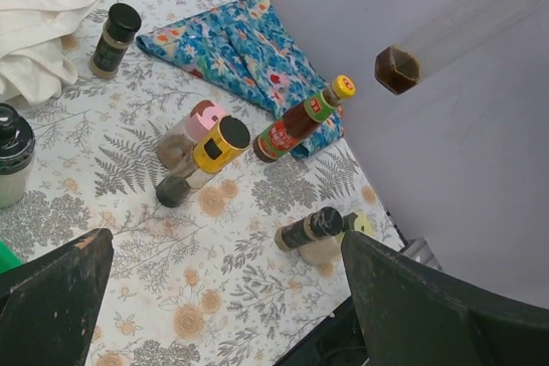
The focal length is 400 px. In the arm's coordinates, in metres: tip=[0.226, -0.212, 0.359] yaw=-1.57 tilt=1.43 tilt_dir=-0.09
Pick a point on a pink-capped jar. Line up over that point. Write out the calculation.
Pink-capped jar: pixel (179, 142)
Where the gripper would land: (49, 348)
Gap right in the picture ≈ 0.090 m
Gap up in the picture ≈ 0.253 m
Picture right, in the arm's axes = (cos(yaw), sin(yaw)) = (cos(-1.57), sin(-1.57)) = (0.001, -1.000)
Picture up, in the arm's axes = (-sin(yaw), cos(yaw)) = (1.000, 0.001)
Move = gap right × picture right + gap up × picture up = 0.090 × (0.001, -1.000) + 0.253 × (1.000, 0.001) = (0.253, -0.090) m
New position = tip + move = (0.226, -0.212) + (0.253, -0.090) = (0.479, -0.302) m
Distance to move = √(0.253² + (-0.090)²) = 0.269 m
Lined up already (within 0.02 m)? 0.269 ≥ 0.02, so no
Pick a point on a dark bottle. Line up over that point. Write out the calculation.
Dark bottle: pixel (123, 24)
Where the gripper would land: (49, 348)
Gap right in the picture ≈ -0.020 m (measured parallel to the ground, though from here the point appears right of the landing spot)
Gap up in the picture ≈ 0.351 m
Picture right, in the arm's axes = (cos(yaw), sin(yaw)) = (cos(-1.57), sin(-1.57)) = (0.001, -1.000)
Picture up, in the arm's axes = (-sin(yaw), cos(yaw)) = (1.000, 0.001)
Move = gap right × picture right + gap up × picture up = -0.020 × (0.001, -1.000) + 0.351 × (1.000, 0.001) = (0.351, 0.020) m
New position = tip + move = (0.226, -0.212) + (0.351, 0.020) = (0.577, -0.192) m
Distance to move = √(0.351² + 0.020²) = 0.352 m
Lined up already (within 0.02 m)? 0.352 ≥ 0.02, so no
